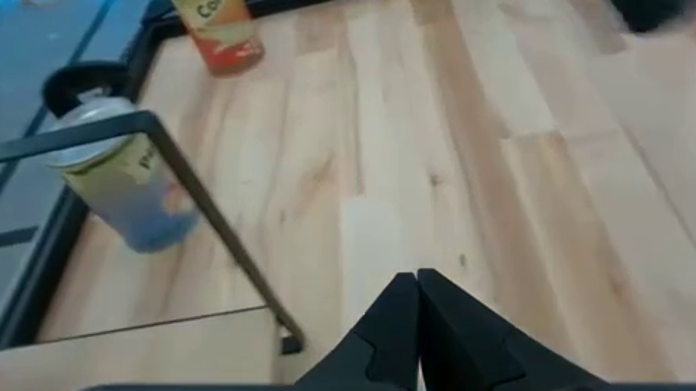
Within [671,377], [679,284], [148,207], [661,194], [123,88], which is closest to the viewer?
[671,377]

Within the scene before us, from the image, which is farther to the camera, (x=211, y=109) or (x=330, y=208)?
(x=211, y=109)

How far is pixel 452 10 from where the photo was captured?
514mm

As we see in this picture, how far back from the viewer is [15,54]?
2.722 meters

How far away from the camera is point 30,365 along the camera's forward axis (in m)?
0.280

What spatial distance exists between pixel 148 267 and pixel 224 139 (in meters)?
0.142

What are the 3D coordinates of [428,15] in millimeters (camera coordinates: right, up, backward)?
(88, 196, -518)

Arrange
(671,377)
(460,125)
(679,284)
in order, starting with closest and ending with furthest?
1. (671,377)
2. (679,284)
3. (460,125)

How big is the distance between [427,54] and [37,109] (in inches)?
92.84

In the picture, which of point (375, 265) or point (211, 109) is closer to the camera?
point (375, 265)

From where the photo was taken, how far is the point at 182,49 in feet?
1.947

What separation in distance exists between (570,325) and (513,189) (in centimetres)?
10.8

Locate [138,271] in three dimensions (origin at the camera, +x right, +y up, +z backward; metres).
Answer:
(-0.160, -0.059, -0.369)

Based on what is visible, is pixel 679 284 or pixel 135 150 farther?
pixel 135 150

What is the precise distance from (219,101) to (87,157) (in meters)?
0.204

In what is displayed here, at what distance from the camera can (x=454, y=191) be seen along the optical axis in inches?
13.78

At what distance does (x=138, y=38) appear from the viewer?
59.5cm

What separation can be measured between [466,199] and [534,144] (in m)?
0.075

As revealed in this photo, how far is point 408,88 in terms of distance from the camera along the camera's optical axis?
0.443m

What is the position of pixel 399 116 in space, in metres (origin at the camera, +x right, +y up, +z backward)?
(0.046, 0.069, -0.419)

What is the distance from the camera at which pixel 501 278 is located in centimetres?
29.4

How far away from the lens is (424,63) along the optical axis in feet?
1.512

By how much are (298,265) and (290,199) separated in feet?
0.212
